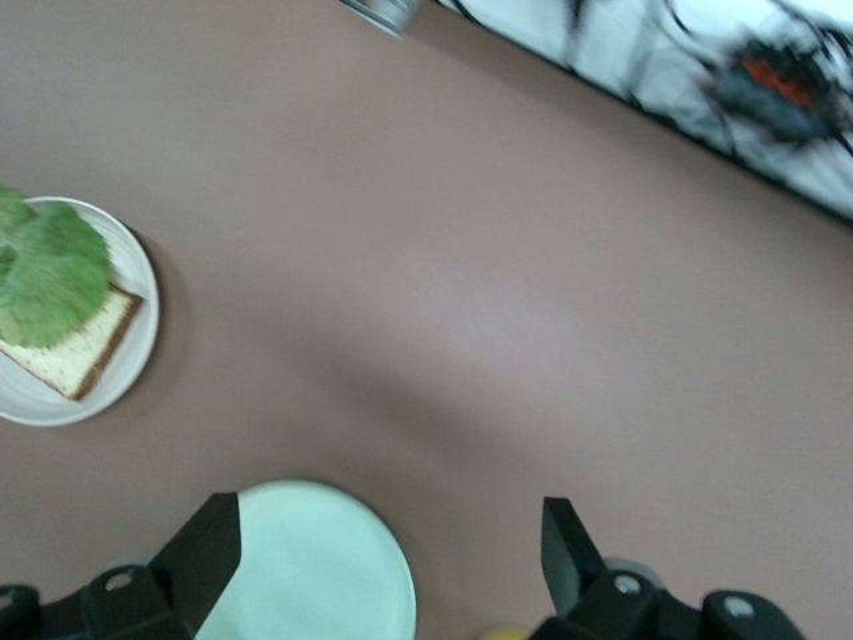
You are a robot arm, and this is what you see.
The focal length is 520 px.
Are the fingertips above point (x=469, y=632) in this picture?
Yes

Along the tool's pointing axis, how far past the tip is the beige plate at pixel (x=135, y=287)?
303 mm

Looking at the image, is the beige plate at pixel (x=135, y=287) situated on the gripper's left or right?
Left

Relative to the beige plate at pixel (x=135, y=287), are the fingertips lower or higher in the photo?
Lower

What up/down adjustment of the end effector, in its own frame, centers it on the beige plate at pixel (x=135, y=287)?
Up by 57 mm

